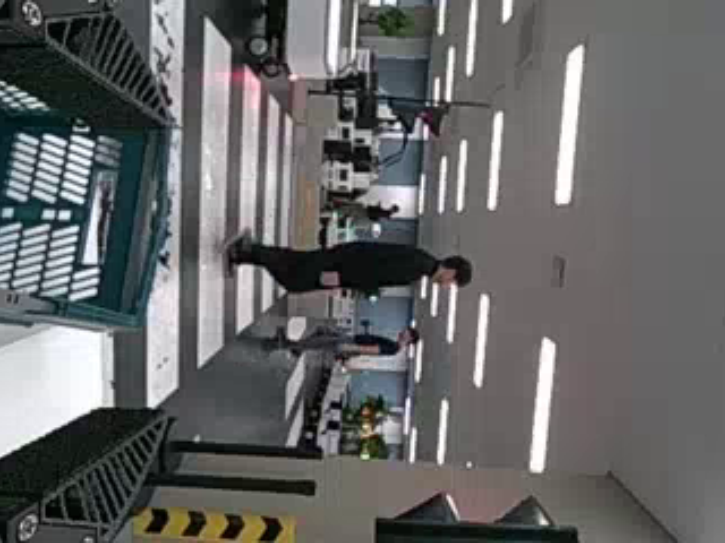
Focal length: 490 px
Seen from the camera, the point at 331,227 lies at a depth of 9.20 meters.
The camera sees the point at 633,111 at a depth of 3.12 meters.
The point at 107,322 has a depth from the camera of 0.37 meters.
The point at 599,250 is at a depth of 3.46 meters.
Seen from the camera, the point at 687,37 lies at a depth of 2.63 meters.
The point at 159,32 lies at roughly 2.35 meters from the camera.
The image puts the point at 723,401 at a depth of 2.21 meters.
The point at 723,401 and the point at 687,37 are 1.88 meters apart.
